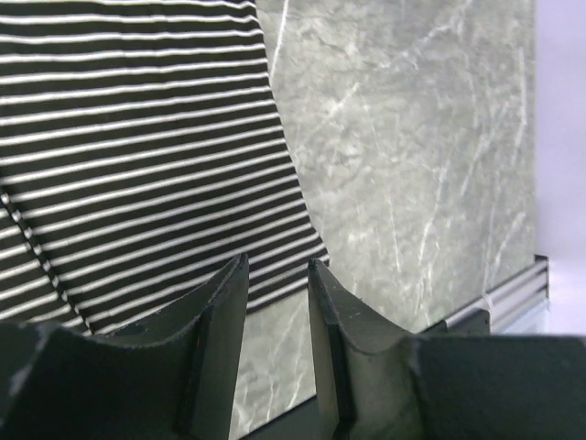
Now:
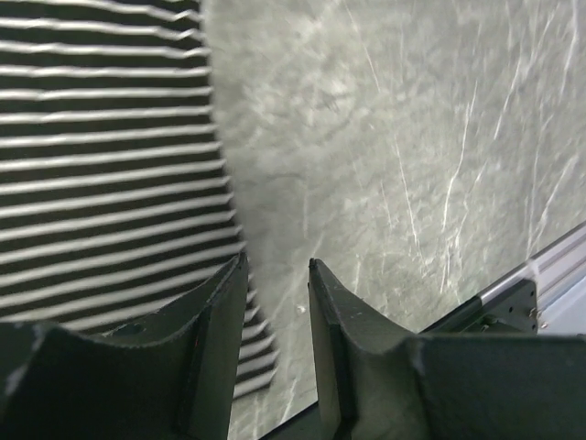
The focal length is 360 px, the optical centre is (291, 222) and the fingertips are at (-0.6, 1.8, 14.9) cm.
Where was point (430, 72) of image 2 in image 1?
[416, 142]
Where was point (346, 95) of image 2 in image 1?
[356, 156]
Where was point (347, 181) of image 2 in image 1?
[352, 220]
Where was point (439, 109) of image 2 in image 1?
[421, 170]
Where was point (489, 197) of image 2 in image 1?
[455, 240]
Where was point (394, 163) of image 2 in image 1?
[386, 209]
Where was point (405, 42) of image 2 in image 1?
[399, 120]
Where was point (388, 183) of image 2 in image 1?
[381, 224]
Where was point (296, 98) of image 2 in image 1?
[321, 157]
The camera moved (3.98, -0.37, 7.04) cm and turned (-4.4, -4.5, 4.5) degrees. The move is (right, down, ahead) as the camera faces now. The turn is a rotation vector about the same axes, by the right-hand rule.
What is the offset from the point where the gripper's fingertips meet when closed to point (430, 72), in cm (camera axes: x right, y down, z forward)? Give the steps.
In image 1: (416, 142)
Lens distortion: small
With the camera's turn undone = (416, 142) rotated by (4.4, 4.5, -4.5) degrees = (444, 98)
Parallax in y = 98 - 72 = 26 px
Pixels from centre = 98 - 222 = -124 px
Depth = (focal length · move down - pixels from centre · move ahead) / parallax = (360 · (-0.37) - (-124) · 7.04) / 26 = (-133.2 - (-872.96)) / 26 = 739.76 / 26 = 28.5 cm
Right of the camera ≈ 11.1 cm
Down from the camera ≈ -12.0 cm
From the fingertips = (right, down, depth) - fingertips = (11.1, -12.0, 28.5) - (-0.6, 1.8, 14.9) = (11.7, -13.8, 13.6) cm
Between the fingers? no
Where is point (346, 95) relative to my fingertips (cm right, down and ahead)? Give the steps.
In image 1: (356, 156)
Lens distortion: small
With the camera's turn undone = (356, 156) rotated by (4.4, 4.5, -4.5) degrees = (380, 119)
Parallax in x = 380 - 346 = 34 px
Pixels from centre = 380 - 291 = 89 px
Depth = (focal length · move right - pixels from centre · move ahead) / parallax = (360 · 3.98 - 89 · 7.04) / 34 = (1432.8 - 626.56) / 34 = 806.24 / 34 = 23.7 cm
Right of the camera = (x - centre x) · depth / focal length = (346 - 291) · 23.7 / 360 = 3.6 cm
Down from the camera = (y - centre y) · depth / focal length = (95 - 222) · 23.7 / 360 = -8.4 cm
From the fingertips = (right, down, depth) - fingertips = (3.6, -8.4, 23.7) - (-0.6, 1.8, 14.9) = (4.2, -10.2, 8.8) cm
Between the fingers? no
